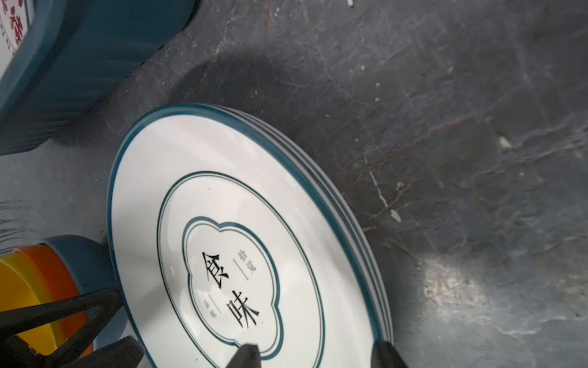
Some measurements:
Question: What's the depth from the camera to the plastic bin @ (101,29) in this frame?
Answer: 5.3 in.

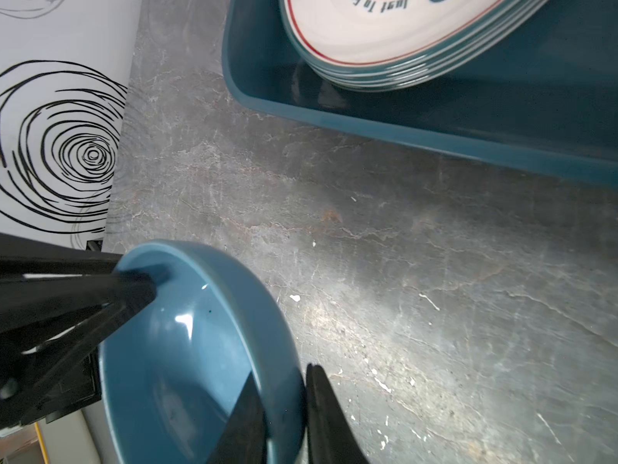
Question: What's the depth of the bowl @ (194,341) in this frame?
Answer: 5.5 in.

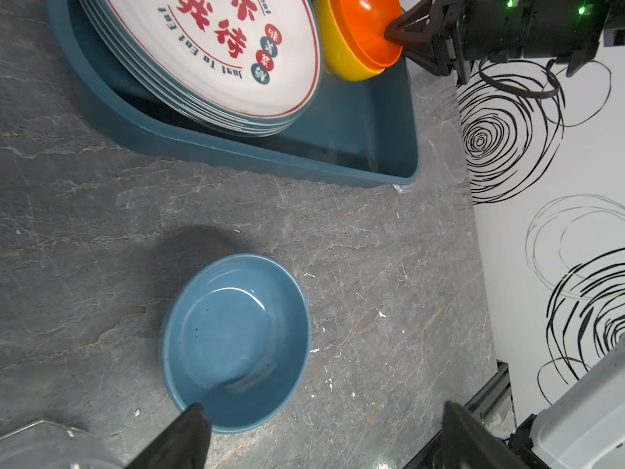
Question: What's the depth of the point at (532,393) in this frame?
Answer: 24.9 in.

